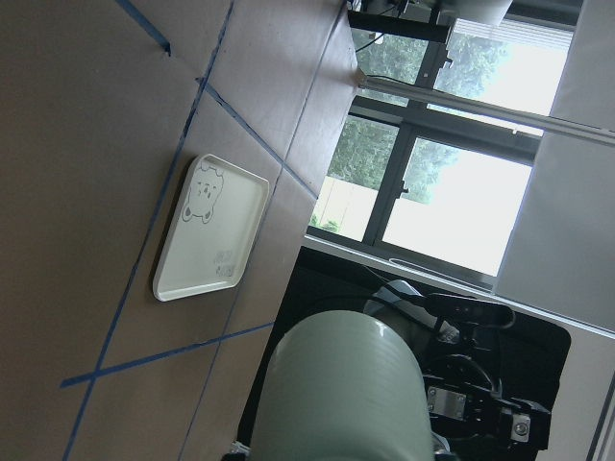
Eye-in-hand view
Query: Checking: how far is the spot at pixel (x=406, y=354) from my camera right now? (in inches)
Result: 6.3
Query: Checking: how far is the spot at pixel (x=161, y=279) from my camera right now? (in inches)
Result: 27.0
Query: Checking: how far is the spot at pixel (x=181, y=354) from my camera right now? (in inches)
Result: 33.5
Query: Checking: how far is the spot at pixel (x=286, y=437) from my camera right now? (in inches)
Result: 4.9
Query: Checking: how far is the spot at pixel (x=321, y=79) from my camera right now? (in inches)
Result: 41.1
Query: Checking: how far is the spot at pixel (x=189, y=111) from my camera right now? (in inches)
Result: 24.4
